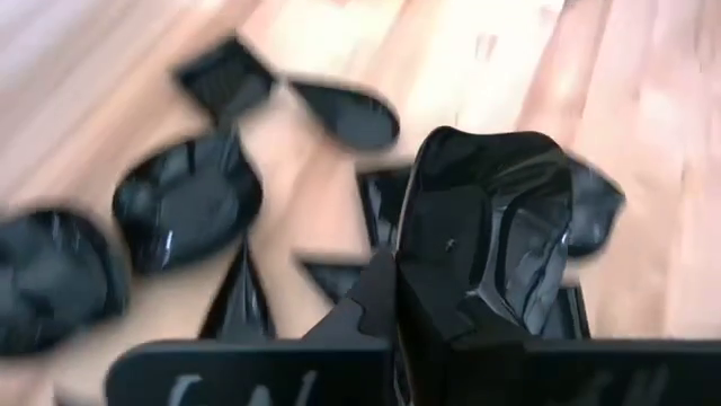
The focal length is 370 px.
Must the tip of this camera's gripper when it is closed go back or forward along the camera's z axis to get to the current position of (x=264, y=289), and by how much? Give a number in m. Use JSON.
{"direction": "forward", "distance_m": 0.128}

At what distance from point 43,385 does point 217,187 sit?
14.8cm

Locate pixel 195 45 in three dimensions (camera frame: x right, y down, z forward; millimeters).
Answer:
(-140, -135, 303)

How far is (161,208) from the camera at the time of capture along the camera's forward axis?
0.736ft

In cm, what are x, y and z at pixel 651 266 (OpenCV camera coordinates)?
(21.7, 4.5, 27.1)

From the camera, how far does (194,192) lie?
23.1 cm

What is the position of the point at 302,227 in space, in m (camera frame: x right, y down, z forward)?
(-0.043, 0.014, 0.256)

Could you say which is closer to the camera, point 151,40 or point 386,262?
point 386,262

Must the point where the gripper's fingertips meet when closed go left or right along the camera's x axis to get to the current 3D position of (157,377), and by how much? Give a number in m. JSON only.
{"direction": "left", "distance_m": 0.030}

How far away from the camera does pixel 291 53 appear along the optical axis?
0.309 metres

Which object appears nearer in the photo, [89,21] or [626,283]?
[626,283]

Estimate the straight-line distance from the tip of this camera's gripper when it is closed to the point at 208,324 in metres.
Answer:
0.154

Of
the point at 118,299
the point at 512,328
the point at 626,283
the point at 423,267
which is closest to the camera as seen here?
the point at 512,328

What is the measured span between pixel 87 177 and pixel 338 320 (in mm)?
270

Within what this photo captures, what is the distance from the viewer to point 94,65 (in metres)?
0.287

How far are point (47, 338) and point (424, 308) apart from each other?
22.5cm

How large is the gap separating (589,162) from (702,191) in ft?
0.322

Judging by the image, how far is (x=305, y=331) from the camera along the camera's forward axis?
23.2 cm

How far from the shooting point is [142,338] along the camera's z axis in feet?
0.724

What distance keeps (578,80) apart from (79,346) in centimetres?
43.3

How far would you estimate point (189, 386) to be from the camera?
1.39 inches

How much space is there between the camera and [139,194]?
0.740 ft

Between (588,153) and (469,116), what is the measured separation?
4.12 inches

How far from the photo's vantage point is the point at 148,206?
0.224m

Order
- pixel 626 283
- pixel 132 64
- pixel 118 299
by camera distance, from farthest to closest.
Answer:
1. pixel 132 64
2. pixel 626 283
3. pixel 118 299

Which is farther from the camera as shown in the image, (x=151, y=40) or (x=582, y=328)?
(x=151, y=40)

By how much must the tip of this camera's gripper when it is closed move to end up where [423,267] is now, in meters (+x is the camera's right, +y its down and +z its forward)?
(0.005, -0.004, -0.018)
